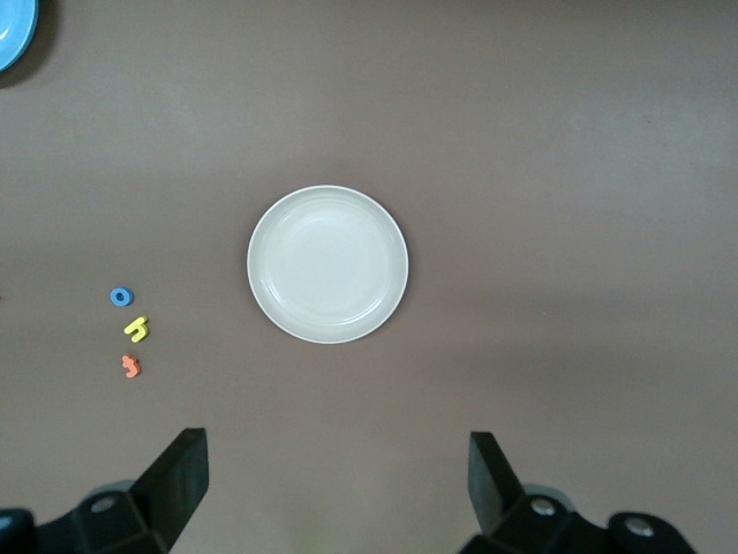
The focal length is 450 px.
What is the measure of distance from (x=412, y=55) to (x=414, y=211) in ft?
0.60

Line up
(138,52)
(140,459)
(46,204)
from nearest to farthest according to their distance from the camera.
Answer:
(138,52) < (46,204) < (140,459)

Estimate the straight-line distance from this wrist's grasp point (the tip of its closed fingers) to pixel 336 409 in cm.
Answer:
46.8

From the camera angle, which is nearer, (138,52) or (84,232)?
(138,52)

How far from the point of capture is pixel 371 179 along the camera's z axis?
554 mm

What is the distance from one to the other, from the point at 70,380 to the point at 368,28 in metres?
0.61

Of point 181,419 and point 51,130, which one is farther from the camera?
point 181,419

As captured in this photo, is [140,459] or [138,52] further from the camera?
[140,459]

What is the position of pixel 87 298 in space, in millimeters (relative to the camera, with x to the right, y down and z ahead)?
(-379, 26, 588)

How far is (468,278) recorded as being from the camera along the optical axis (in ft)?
1.89

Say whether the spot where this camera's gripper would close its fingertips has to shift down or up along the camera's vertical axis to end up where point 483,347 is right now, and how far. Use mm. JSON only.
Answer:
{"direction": "down", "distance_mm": 32}

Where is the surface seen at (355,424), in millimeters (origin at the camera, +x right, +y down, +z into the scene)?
(-22, 201, 618)

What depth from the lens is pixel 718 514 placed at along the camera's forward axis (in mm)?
634

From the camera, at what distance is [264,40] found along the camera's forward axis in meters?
0.53

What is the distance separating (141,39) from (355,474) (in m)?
0.63

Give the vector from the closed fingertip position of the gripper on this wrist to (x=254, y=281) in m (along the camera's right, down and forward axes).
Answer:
(-0.137, -0.057, 0.396)

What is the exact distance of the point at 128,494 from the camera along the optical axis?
0.11 meters

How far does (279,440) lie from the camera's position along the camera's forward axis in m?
0.62

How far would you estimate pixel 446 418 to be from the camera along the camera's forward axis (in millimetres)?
614

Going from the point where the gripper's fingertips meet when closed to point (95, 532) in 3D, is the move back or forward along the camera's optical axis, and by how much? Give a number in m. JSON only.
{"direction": "back", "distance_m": 0.068}

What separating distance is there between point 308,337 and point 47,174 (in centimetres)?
38.8

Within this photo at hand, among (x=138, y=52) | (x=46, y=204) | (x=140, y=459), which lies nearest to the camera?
(x=138, y=52)

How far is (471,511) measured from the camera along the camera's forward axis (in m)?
0.64

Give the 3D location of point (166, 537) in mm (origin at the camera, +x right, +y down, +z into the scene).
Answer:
(-56, 71, 121)

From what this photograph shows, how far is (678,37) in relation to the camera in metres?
0.52

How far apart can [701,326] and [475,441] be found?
23.63 inches
